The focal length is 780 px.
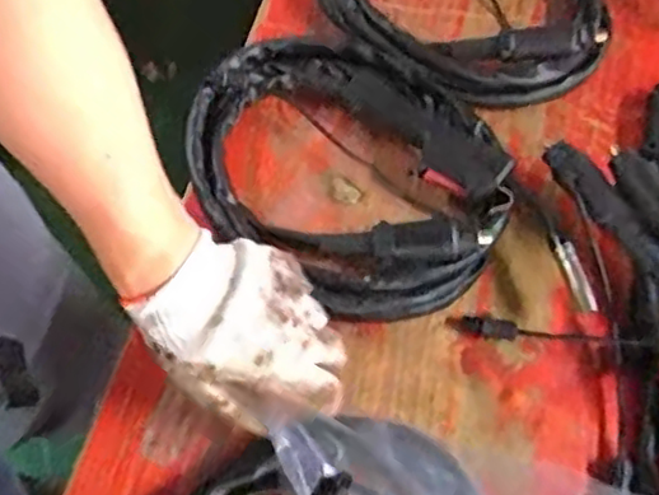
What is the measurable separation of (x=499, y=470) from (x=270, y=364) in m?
0.199

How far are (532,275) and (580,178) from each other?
0.284 ft

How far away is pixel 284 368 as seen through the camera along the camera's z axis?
1.594 feet

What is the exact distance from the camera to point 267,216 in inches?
25.79

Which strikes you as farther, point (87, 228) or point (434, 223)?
point (434, 223)

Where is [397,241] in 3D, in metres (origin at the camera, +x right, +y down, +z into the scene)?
(0.053, -0.005, 0.611)

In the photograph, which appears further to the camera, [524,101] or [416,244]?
[524,101]

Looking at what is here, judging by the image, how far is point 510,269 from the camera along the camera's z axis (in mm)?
654

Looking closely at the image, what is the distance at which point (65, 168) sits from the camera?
1.370 feet

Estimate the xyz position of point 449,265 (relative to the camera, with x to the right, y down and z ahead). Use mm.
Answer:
(91, 13, 599)

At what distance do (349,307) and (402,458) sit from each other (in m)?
0.115

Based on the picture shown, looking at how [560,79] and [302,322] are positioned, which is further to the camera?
[560,79]

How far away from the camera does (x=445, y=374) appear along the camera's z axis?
608mm

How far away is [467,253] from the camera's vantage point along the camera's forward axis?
0.601 metres

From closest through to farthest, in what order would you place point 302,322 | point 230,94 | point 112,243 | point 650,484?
1. point 112,243
2. point 302,322
3. point 650,484
4. point 230,94

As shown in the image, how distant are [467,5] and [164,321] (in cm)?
46.4

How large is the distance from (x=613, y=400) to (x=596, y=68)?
0.297 metres

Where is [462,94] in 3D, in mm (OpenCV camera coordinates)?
(117, -135, 688)

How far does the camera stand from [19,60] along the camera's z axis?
375 millimetres

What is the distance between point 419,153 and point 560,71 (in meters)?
0.156

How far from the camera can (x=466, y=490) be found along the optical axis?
538 millimetres

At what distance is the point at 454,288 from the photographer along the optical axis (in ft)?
2.028

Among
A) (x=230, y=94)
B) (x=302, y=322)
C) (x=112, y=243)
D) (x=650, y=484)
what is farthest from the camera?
(x=230, y=94)
